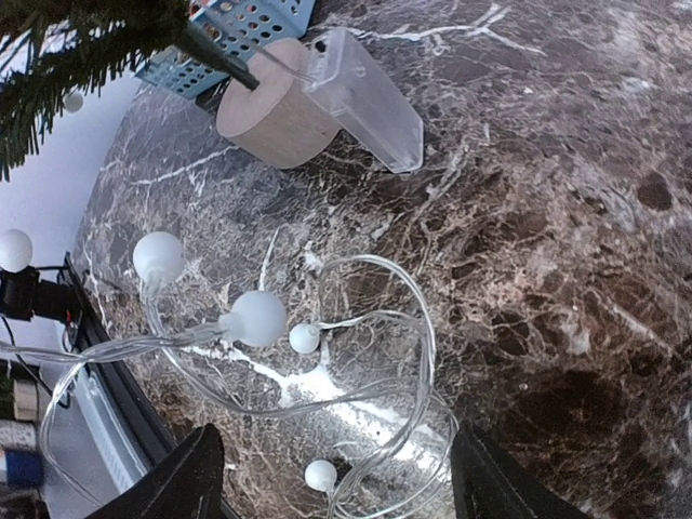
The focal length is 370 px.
Poking the tree so it moves toward the image's vertical centre line: left or right side?
Left

Explaining to a person looking back at the camera: is the white bulb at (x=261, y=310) on their right or left relative to the tree?
Left

If you read the image row by row starting at the top edge, which of the tree or the white bulb comes up first?
The tree

